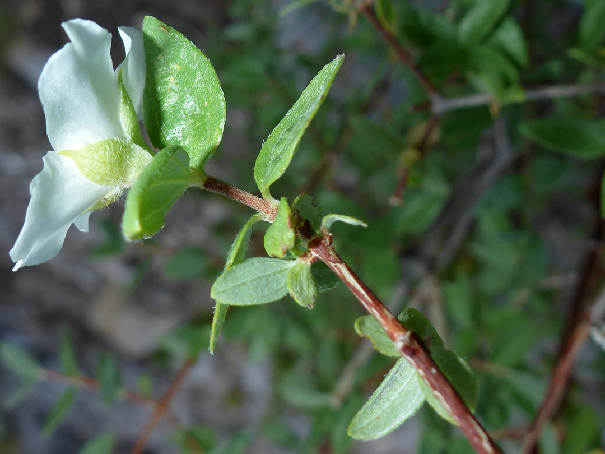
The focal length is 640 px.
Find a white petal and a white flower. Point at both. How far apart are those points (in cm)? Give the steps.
White petal: at (80, 89), depth: about 6.8 cm
White flower: at (84, 137), depth: about 7.0 cm
Offset across the image: about 0.5 cm
Depth offset = 7.0 - 6.8 = 0.2 cm
Distance = sqrt(offset across the image^2 + depth offset^2) = sqrt(0.5^2 + 0.2^2) = 0.5 cm
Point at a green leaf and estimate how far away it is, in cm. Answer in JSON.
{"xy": [180, 95], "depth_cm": 7.2}
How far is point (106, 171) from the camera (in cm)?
6.9
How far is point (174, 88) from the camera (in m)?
0.072
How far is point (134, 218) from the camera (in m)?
0.060
